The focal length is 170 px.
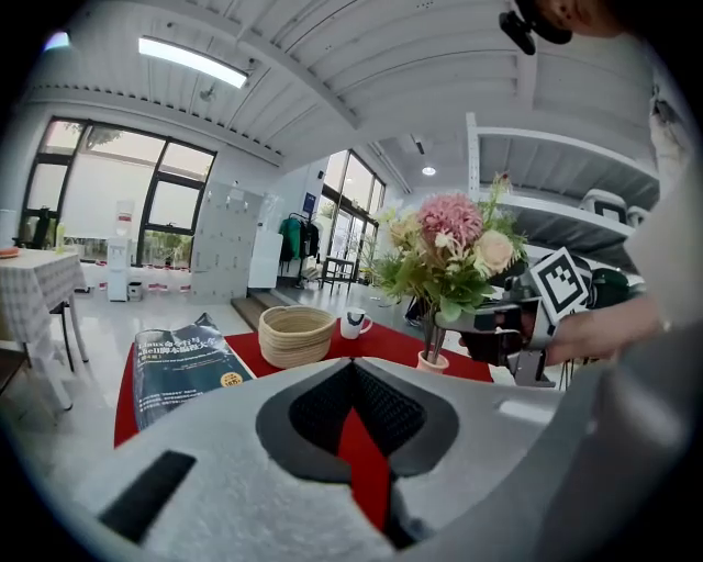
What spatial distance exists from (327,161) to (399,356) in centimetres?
464.5

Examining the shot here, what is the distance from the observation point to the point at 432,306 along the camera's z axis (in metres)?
0.20

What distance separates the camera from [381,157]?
15.401 ft

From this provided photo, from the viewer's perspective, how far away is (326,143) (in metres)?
2.12

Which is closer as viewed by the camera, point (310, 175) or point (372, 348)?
point (372, 348)

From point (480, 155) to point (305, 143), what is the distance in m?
2.63

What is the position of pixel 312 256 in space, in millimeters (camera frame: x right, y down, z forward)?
(-894, -491, 3692)

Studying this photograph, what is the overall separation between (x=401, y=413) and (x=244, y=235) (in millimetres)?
3057

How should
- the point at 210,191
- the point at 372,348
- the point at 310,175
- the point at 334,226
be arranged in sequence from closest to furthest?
the point at 372,348 < the point at 210,191 < the point at 310,175 < the point at 334,226

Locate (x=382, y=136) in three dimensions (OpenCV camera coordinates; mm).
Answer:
(385, -1772, 1696)

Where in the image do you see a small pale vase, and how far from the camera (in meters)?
(431,361), 0.211 meters

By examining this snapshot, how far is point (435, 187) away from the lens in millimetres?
5606

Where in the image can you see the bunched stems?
(436, 333)

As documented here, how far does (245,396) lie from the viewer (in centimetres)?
5.7

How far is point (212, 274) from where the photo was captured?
7.036 ft

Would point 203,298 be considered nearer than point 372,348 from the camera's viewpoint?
No

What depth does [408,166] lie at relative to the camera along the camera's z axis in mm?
5095

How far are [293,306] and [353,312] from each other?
18.6 centimetres

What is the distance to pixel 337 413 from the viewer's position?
8.3cm
